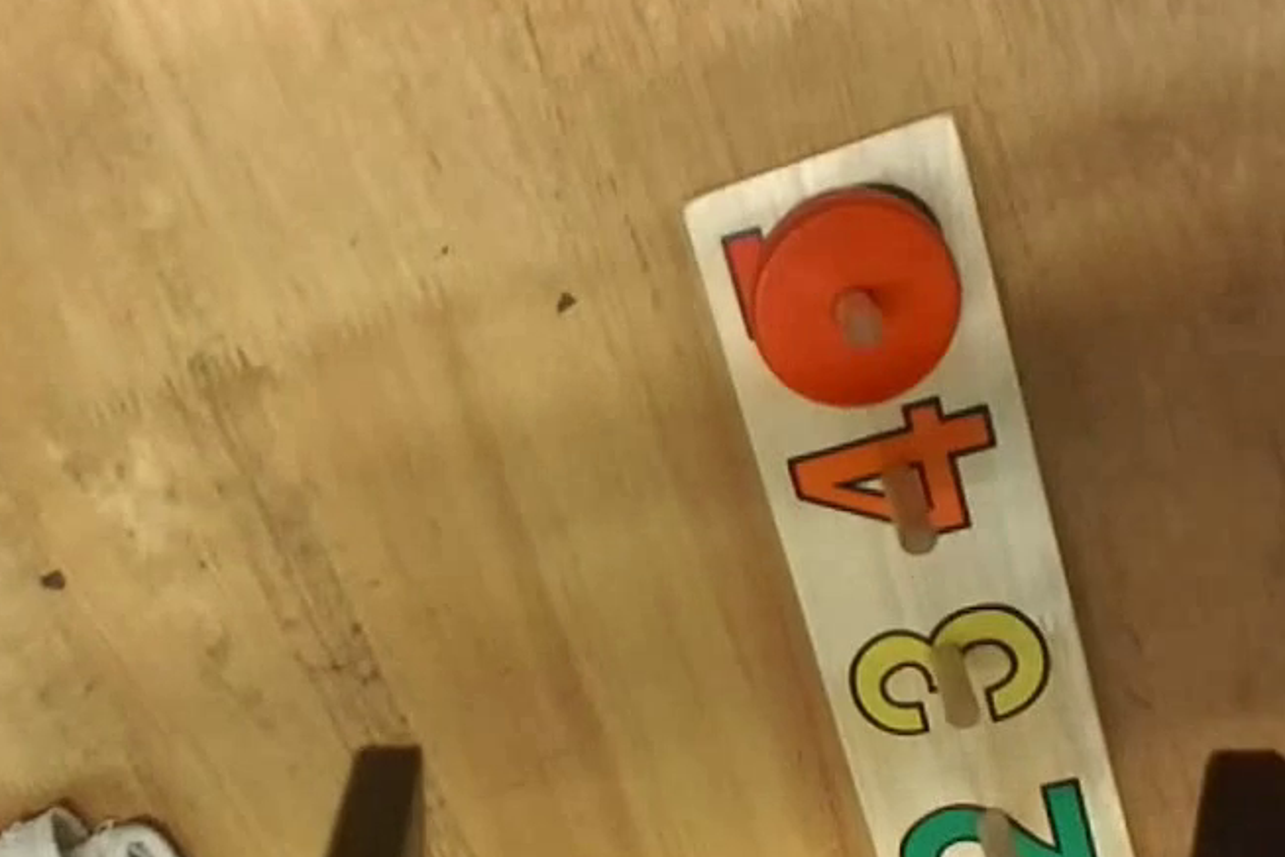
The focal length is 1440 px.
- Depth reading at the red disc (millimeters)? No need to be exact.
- Estimated at 289 millimeters.
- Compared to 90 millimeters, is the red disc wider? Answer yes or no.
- No
